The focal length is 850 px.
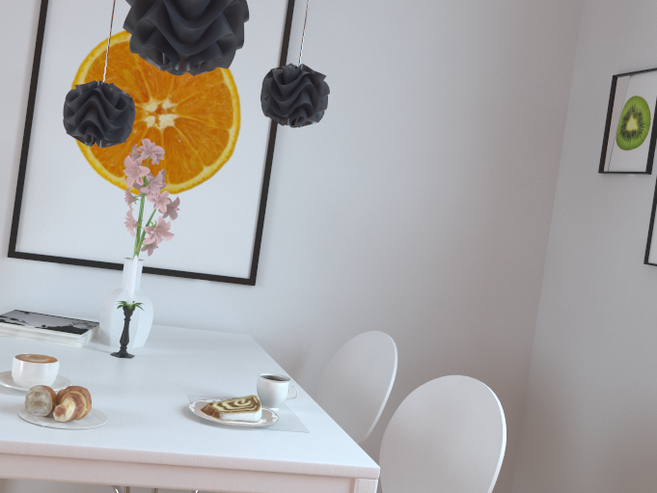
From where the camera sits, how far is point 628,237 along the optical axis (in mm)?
2716

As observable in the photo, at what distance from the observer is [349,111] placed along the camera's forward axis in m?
2.89

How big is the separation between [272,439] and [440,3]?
1.82 meters

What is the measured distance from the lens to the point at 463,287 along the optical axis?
121 inches

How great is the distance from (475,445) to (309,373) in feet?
3.29

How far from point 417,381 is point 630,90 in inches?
47.0

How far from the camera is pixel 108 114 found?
1.96m

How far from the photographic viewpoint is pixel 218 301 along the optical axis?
2825 mm

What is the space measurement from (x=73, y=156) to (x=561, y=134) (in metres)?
1.71

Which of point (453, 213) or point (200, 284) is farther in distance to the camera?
point (453, 213)

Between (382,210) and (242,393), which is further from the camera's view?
(382,210)

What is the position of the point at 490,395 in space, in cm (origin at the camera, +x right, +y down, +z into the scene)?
(37, 34, 204)

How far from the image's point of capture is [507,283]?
3.12 metres

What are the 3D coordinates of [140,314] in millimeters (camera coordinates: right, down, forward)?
(-513, 185, 2311)

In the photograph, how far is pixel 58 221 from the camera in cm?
264

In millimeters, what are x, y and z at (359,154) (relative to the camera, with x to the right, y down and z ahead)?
(104, -312, 2916)

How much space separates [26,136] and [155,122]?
0.41m

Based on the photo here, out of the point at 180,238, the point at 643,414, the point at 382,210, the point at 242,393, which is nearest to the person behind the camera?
the point at 242,393

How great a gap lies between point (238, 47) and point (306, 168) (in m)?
0.83

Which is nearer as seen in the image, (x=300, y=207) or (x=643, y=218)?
(x=643, y=218)

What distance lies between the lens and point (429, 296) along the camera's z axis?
9.96 ft

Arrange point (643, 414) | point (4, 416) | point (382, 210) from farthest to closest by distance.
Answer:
point (382, 210)
point (643, 414)
point (4, 416)

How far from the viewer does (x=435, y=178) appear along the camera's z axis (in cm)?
300
